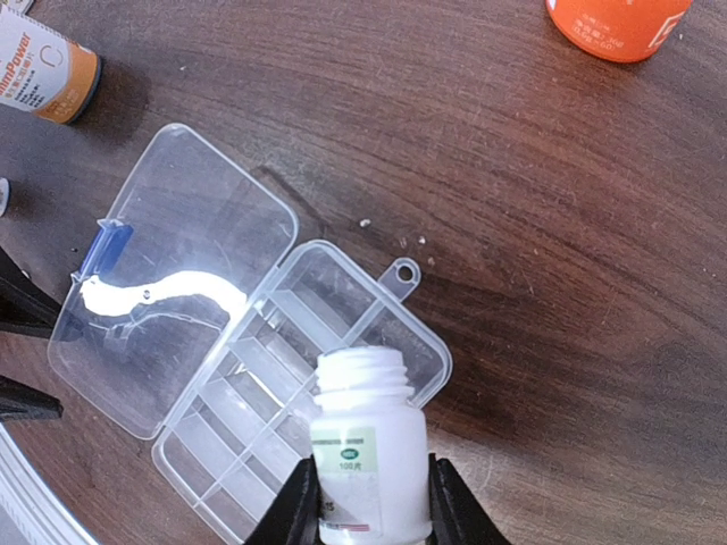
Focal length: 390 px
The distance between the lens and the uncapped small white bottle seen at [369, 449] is 0.076 metres.
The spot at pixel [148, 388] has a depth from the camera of 0.163 metres.
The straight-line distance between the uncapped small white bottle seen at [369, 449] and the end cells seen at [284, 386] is 0.075 metres.
